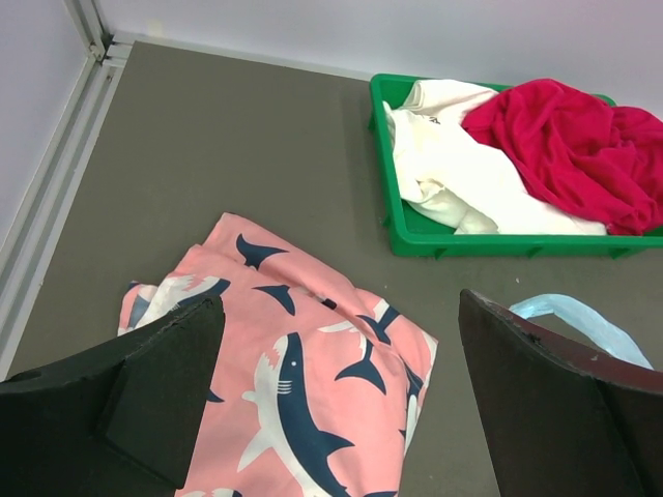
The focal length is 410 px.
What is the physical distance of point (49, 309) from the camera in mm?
379

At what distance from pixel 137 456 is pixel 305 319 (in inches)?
11.05

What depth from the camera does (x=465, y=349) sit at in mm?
138

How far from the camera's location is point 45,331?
0.370 m

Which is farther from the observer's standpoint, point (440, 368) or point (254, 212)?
point (254, 212)

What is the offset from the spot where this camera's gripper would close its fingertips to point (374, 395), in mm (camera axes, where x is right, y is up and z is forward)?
(31, -105, 195)

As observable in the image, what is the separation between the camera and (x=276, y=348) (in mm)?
346

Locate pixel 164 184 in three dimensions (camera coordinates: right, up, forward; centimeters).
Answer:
(-19.7, 7.3, 46.0)

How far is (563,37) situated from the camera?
0.556 metres

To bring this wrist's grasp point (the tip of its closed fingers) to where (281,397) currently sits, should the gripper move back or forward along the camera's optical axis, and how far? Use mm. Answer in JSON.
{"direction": "forward", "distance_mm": 179}

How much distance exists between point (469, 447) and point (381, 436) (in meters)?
0.114

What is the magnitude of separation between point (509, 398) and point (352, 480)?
25.7 centimetres

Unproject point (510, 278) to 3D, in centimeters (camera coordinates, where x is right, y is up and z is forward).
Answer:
(21.0, -3.5, 48.8)

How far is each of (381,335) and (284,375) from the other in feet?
0.321

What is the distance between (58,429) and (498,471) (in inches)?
4.05

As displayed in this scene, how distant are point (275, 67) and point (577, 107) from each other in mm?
422

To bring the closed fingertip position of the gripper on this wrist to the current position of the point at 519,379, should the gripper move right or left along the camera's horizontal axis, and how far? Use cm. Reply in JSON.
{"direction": "right", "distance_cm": 4.3}

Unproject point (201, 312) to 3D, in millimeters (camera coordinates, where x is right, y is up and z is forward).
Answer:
(-42, -19, 125)

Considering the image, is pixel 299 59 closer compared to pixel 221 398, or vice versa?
pixel 221 398

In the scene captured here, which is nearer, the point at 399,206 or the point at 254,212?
the point at 399,206

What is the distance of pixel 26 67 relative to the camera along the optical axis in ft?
1.456

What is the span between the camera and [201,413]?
0.128 m

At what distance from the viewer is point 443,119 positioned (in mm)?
533

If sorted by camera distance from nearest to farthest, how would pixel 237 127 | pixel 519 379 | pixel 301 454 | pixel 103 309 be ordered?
pixel 519 379
pixel 301 454
pixel 103 309
pixel 237 127

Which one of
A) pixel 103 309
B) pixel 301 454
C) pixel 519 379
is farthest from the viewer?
pixel 103 309

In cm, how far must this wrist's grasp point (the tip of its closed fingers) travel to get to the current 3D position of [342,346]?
21.7

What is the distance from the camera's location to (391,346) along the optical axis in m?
0.377
